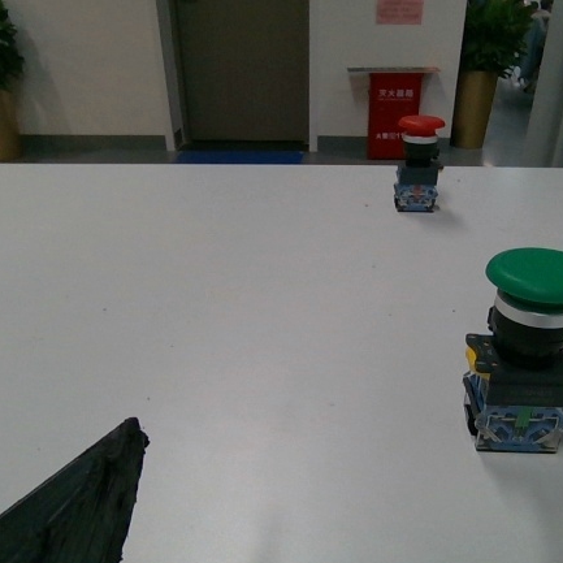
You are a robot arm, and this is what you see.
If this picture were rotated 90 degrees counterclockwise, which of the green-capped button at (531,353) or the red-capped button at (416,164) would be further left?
the red-capped button
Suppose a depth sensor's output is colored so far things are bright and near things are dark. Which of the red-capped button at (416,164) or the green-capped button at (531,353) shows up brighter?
the red-capped button
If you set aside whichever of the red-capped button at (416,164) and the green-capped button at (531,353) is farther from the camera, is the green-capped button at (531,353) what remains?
yes
